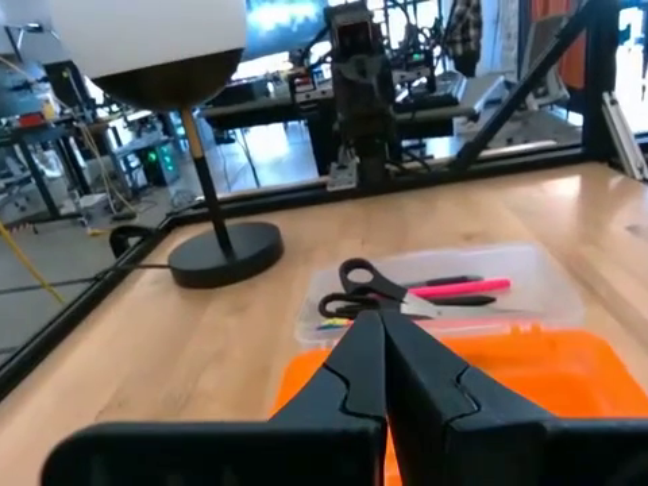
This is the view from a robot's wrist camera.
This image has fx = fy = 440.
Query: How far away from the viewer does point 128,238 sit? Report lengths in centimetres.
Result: Estimated at 74.0 centimetres.
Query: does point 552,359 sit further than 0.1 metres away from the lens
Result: yep
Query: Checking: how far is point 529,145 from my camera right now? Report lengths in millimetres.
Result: It's roughly 796 millimetres from the lens.
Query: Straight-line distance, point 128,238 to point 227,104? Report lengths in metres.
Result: Around 0.659 metres.
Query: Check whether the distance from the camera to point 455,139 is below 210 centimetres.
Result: yep
